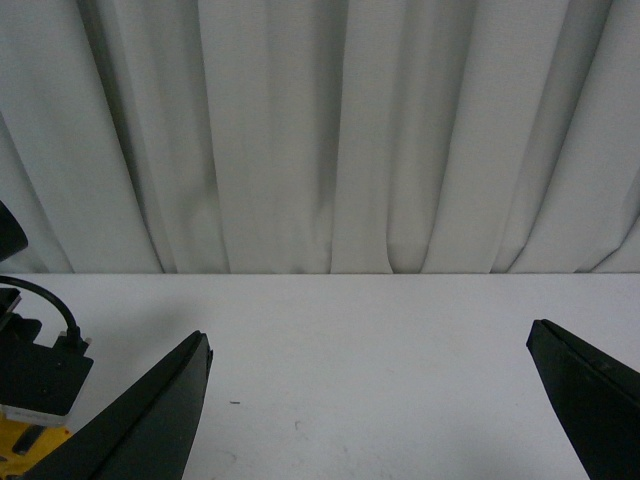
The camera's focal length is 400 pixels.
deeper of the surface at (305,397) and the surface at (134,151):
the surface at (134,151)
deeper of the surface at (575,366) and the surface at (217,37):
the surface at (217,37)
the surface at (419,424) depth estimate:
351 mm
